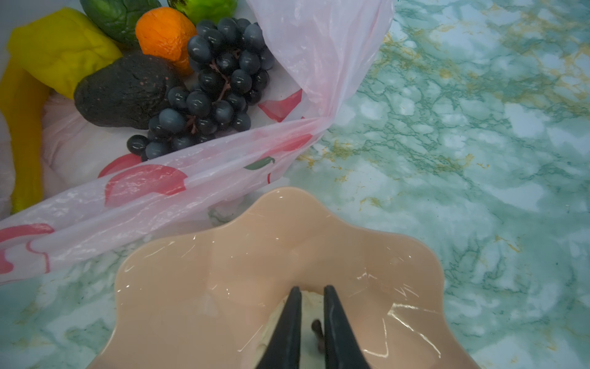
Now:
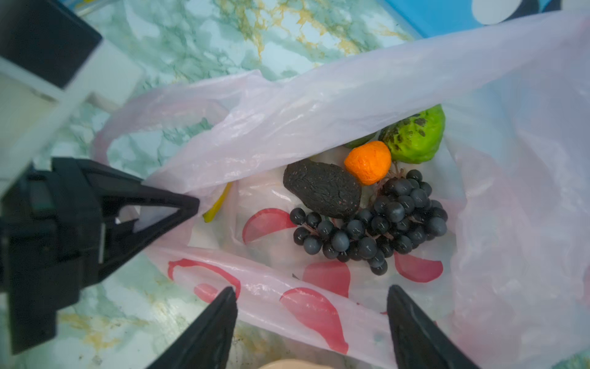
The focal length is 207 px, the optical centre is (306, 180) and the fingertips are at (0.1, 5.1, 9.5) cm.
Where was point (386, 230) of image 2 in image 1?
[217, 81]
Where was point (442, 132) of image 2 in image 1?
out of view
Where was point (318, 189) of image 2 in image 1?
[110, 88]
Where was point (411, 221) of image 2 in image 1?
[234, 54]
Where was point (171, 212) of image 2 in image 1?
out of view
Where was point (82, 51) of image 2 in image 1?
out of view
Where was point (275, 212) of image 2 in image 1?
[121, 161]
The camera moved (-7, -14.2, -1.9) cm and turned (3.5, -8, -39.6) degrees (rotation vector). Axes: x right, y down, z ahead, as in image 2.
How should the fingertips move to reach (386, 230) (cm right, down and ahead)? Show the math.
Same point in image 1: (217, 81)
Lens distortion: small
Without the rotation = (217, 81) rotated by (-3.5, 8, 39.6) degrees = (323, 75)
Disparity in y = 75 - 230 = -155 px
Pixels from centre = 75 - 180 = -105 px
Depth = (focal length * move down - pixels from centre * move ahead) / disparity = (207 * (-14.2) - (-105) * (-1.9)) / (-155) = (-2939.4 - 199.5) / (-155) = -3138.9 / (-155) = 20.3 cm
Right of the camera ≈ 7.8 cm
Down from the camera ≈ 4.6 cm
From the fingertips = (right, down, depth) - fingertips = (7.8, 4.6, 20.3) - (0.1, 5.1, 9.5) = (7.7, -0.5, 10.8) cm
If I closed now, would that point be between the fingertips? no
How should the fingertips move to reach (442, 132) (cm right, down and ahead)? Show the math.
Same point in image 1: out of view, so can't triangulate
Estimated depth ≈ 22.0 cm
Right of the camera ≈ 14.5 cm
Down from the camera ≈ -4.8 cm
From the fingertips = (right, down, depth) - fingertips = (14.5, -4.8, 22.0) - (0.1, 5.1, 9.5) = (14.4, -9.9, 12.5) cm
If I closed now, would that point be between the fingertips? no
